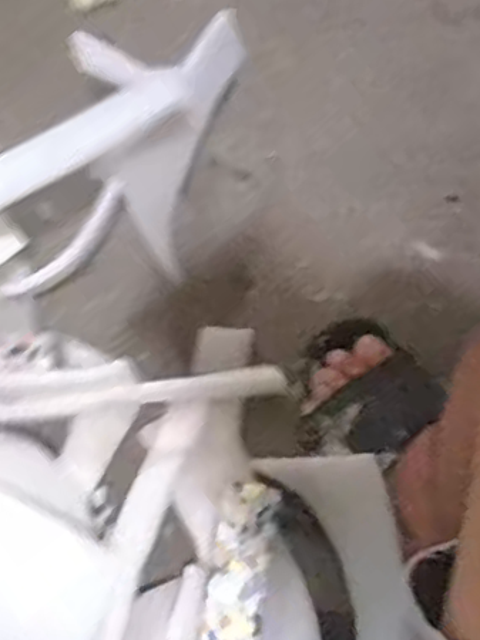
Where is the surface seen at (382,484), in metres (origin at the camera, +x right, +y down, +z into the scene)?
(0.104, 0.121, 0.600)

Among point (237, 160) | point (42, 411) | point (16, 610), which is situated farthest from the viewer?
point (237, 160)

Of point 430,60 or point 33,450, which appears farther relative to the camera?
point 430,60

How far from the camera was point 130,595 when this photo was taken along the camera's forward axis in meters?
0.562

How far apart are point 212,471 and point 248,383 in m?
0.087

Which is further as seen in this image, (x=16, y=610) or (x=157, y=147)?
(x=157, y=147)

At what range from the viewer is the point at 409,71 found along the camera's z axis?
2.618ft

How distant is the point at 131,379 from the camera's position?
591 mm

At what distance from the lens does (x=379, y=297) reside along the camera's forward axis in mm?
750

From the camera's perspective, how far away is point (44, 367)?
23.60 inches

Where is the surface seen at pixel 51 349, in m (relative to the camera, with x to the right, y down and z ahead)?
(-0.148, 0.023, 0.625)

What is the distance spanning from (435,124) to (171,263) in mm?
297

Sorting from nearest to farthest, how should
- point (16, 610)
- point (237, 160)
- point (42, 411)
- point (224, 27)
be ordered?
point (16, 610), point (42, 411), point (224, 27), point (237, 160)

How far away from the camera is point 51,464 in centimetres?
61.6

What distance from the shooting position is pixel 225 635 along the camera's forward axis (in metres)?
0.568

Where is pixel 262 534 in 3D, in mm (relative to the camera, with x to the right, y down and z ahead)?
(16, 158, 597)

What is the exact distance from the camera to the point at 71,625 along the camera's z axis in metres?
0.545

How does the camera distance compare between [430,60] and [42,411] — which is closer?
[42,411]

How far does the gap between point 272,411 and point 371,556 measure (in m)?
0.146

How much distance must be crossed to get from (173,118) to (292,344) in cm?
22.8

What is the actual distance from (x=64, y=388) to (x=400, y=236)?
0.344 meters

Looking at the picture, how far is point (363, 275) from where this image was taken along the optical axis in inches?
29.51

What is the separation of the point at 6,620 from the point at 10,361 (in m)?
0.184
